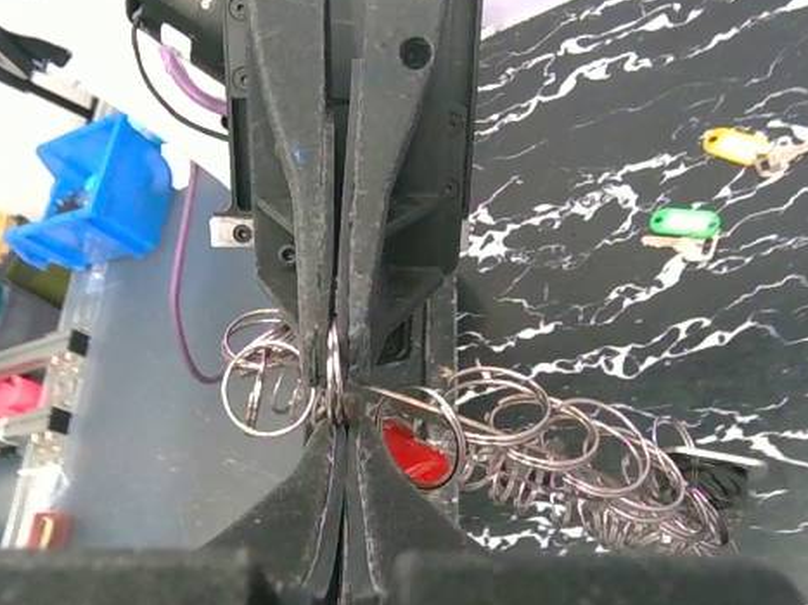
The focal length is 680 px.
In this image, the green key sits on the gripper's right.
Along the camera's viewing axis, the green key is 19 inches out.
